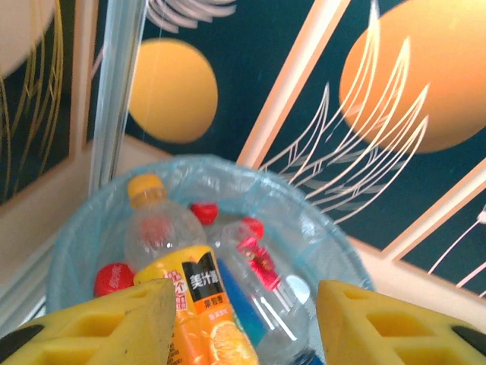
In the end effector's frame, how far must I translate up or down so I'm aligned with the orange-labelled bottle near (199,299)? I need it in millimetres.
down by 83
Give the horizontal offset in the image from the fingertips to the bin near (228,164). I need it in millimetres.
left by 16
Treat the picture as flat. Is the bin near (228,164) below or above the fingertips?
above
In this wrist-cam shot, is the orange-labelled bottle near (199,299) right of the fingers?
no
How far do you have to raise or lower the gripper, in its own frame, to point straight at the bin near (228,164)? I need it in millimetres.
down by 52
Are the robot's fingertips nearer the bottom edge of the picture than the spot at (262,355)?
no
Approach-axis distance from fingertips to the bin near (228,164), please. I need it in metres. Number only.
0.23
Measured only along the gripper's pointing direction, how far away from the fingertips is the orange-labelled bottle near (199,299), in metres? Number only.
0.07
